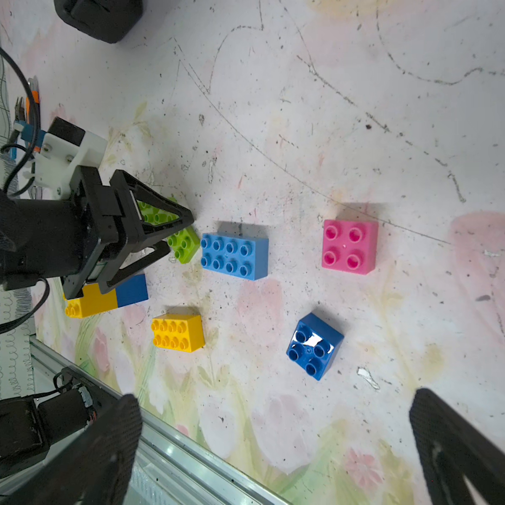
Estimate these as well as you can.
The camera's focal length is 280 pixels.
breadth of the yellow brick at x=176, y=328 = 3.6 cm
depth at the yellow brick at x=176, y=328 = 30.4 cm
viewer distance to the pink brick at x=350, y=237 = 18.2 cm
the pink brick at x=350, y=237_width = 3.4 cm
